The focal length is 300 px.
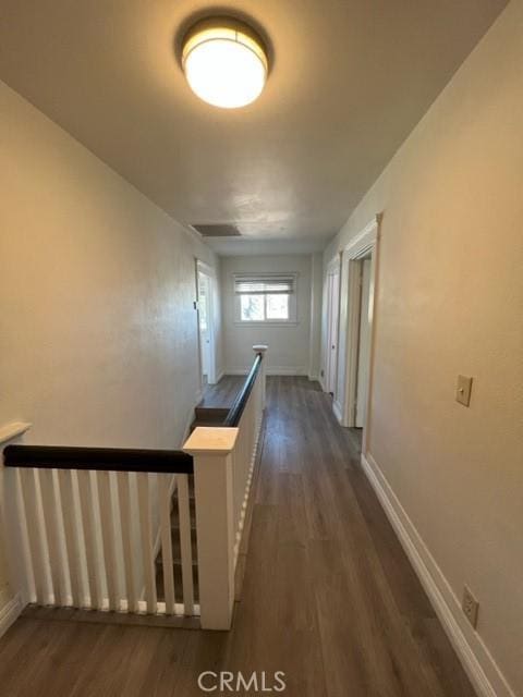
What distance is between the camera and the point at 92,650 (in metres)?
1.23

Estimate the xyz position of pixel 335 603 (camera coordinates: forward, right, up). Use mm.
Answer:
(1461, 353, -1225)

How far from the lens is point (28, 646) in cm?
125

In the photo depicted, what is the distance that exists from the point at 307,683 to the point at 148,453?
104cm

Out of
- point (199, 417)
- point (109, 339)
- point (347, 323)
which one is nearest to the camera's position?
point (109, 339)

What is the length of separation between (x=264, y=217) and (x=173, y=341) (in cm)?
177

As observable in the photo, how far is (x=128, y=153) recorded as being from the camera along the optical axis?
1975mm

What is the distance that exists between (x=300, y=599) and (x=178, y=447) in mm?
2474

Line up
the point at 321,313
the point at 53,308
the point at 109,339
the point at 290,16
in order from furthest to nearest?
the point at 321,313, the point at 109,339, the point at 53,308, the point at 290,16

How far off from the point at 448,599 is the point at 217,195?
123 inches

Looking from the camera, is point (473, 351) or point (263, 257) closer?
point (473, 351)

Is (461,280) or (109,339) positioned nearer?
(461,280)

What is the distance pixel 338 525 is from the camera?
2.01 meters

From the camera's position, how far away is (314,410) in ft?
14.1

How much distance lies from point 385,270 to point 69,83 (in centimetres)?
206

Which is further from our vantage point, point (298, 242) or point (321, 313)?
point (321, 313)

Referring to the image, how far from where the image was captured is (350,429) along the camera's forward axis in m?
3.61

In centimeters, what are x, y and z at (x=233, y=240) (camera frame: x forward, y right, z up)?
(473, -43, 168)

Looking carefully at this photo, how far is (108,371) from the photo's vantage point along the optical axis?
2.14 metres

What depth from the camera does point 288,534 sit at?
194 centimetres

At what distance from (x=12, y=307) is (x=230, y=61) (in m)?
1.34

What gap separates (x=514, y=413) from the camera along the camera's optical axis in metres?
0.98

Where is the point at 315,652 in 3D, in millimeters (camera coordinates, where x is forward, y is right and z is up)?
(1240, 220, -1240)
